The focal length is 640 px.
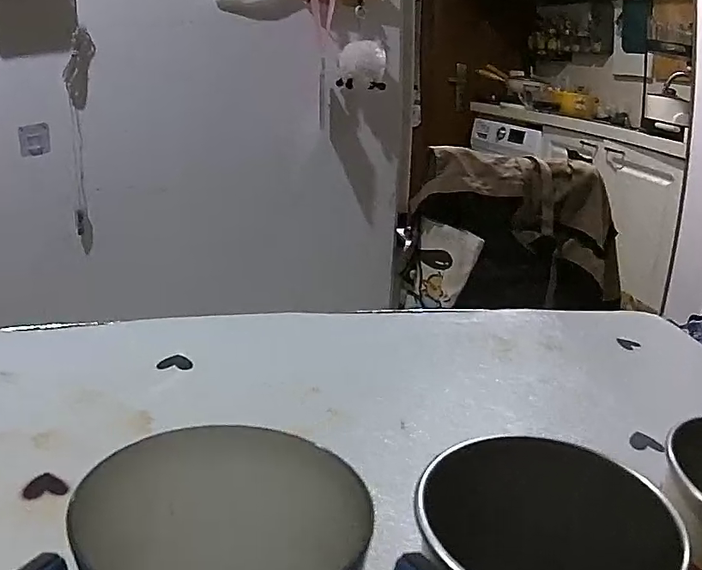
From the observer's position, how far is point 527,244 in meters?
1.233

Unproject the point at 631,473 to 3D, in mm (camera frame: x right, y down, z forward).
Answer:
(92, 55, 185)

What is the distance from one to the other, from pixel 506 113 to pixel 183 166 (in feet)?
6.855

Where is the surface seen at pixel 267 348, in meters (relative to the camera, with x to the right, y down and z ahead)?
(-0.066, 0.050, 0.503)

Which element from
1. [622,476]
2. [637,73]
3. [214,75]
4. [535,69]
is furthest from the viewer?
[535,69]

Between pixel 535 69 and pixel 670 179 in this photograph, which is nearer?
pixel 670 179

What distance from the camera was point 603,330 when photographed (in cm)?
60.2

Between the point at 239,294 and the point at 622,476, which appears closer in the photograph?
the point at 622,476

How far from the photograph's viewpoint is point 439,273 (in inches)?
47.76

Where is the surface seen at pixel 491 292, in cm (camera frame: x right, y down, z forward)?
(27.4, 0.8, 123.0)

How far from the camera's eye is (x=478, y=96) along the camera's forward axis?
10.730 feet

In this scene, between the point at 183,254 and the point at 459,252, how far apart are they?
50.6cm

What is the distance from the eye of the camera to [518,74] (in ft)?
10.413

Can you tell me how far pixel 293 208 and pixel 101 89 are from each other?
1.311 ft

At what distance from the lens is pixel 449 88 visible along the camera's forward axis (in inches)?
128.04

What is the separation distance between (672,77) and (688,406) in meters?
2.007

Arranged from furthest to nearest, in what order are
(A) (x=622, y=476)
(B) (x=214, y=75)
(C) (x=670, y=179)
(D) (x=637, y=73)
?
1. (D) (x=637, y=73)
2. (C) (x=670, y=179)
3. (B) (x=214, y=75)
4. (A) (x=622, y=476)

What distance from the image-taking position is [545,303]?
1.280 metres

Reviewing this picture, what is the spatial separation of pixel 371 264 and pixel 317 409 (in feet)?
2.690

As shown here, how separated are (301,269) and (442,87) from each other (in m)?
2.371

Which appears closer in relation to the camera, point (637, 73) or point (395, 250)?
point (395, 250)

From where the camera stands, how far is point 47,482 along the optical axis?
1.019 ft

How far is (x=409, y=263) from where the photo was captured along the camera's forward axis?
1.247 meters
